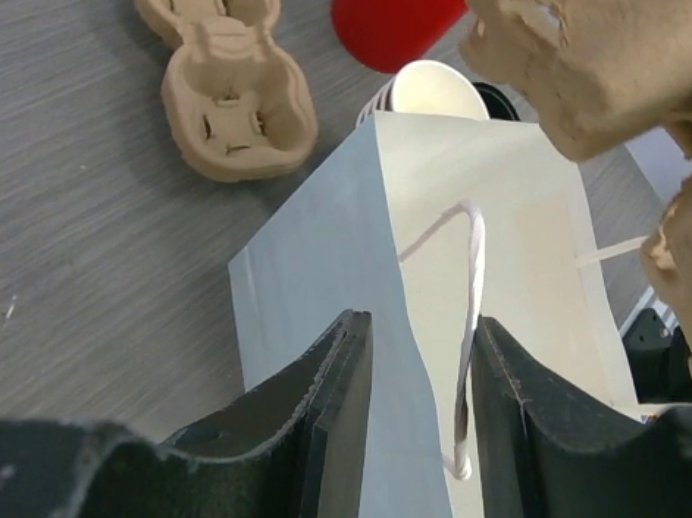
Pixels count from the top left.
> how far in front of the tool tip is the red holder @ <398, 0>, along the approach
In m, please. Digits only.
0.413
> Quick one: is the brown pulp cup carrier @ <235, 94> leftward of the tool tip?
yes
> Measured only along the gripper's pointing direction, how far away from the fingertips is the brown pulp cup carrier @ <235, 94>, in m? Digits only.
0.317
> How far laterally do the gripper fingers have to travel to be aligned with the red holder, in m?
0.022 to the left
